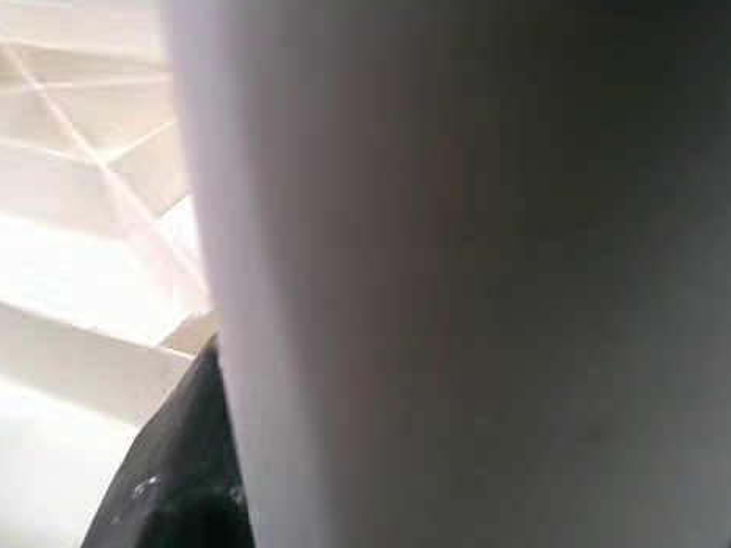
1. Tell me the distance from the camera to the point at (411, 197). Measure in centimeters. A rough figure will do.
5 centimeters
2. What distance is there between the point at (55, 226) and the point at (436, 14), in centimeters? A rough figure will do.
20 centimeters
3. What's the distance from my viewpoint to the point at (591, 132), in centimeters? A rough figure will do.
4 centimeters
